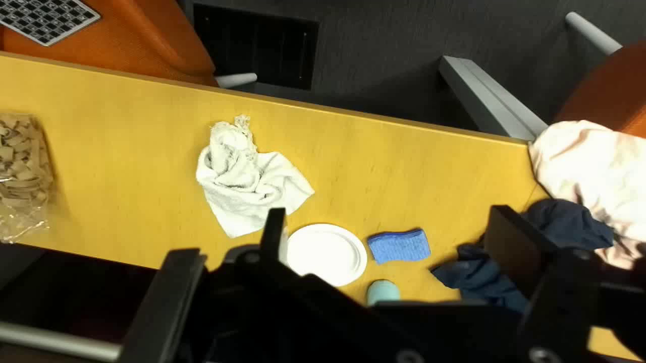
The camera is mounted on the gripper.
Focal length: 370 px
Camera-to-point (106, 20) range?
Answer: 85.7 cm
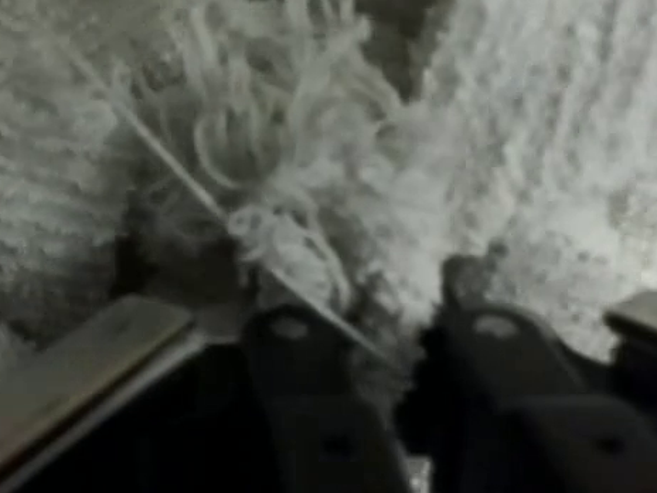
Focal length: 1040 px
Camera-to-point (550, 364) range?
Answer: 12.1 cm
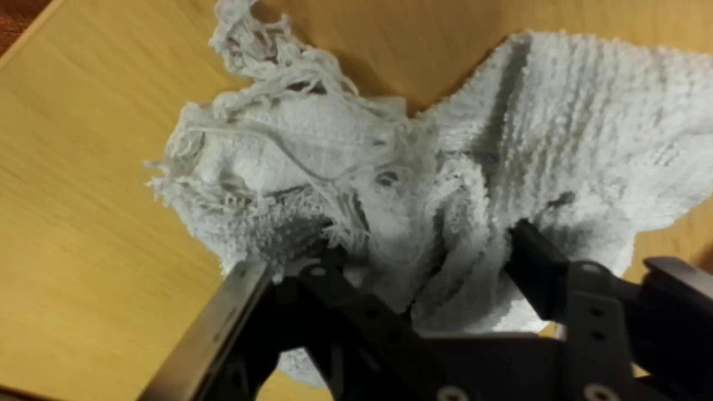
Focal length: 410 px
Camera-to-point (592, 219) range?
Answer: 14.6 cm
